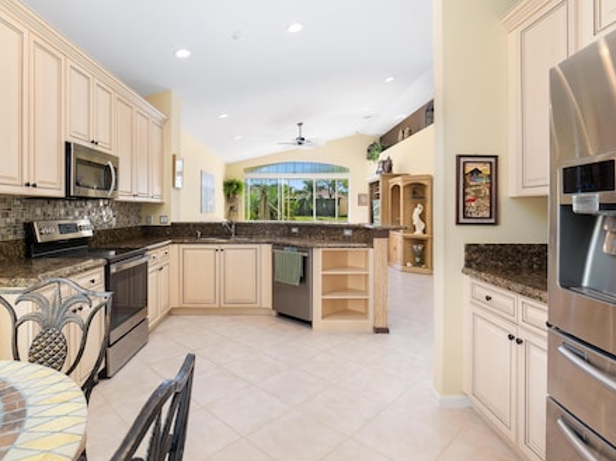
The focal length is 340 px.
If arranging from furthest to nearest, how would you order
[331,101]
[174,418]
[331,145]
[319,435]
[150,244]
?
1. [331,145]
2. [331,101]
3. [150,244]
4. [319,435]
5. [174,418]

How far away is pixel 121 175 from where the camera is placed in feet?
10.4

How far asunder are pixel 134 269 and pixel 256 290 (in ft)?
4.92

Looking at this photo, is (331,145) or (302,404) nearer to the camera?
(302,404)

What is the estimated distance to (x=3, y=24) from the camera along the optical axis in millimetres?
1731

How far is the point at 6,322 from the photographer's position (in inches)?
66.6

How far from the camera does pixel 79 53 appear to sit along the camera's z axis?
2430 mm

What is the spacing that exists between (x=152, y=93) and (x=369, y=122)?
6.30 m

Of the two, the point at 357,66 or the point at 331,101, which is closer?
the point at 357,66

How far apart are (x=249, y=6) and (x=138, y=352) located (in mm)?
3029

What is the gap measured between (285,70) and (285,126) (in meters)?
3.46

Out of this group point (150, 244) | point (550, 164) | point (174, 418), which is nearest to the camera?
point (174, 418)

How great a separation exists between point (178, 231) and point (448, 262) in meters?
3.24

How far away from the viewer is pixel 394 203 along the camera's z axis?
7.78m

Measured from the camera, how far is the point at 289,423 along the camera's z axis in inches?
80.5

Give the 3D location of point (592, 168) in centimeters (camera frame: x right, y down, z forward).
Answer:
(84, -19, 107)

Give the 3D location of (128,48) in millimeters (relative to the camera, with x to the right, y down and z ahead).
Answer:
(-1660, -1683, 2905)

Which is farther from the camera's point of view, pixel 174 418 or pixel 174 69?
pixel 174 69

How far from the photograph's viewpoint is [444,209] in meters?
2.15

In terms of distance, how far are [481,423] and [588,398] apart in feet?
3.76

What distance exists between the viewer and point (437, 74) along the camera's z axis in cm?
218

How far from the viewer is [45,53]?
2.11m

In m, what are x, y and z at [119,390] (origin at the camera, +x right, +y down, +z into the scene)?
(-1.28, 1.07, 2.29)
